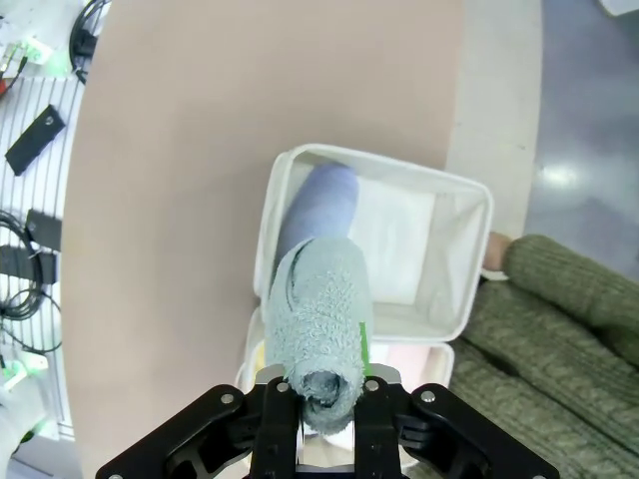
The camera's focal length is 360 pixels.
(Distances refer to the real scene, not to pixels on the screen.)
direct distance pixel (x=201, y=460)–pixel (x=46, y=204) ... 28.0 inches
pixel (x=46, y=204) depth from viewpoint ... 22.3 inches
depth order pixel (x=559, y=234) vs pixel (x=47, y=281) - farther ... pixel (x=559, y=234)
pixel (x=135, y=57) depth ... 17.3 inches
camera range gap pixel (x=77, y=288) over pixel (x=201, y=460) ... 15.3 inches
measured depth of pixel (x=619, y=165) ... 72.0 inches
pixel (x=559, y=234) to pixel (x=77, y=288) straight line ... 85.7 inches
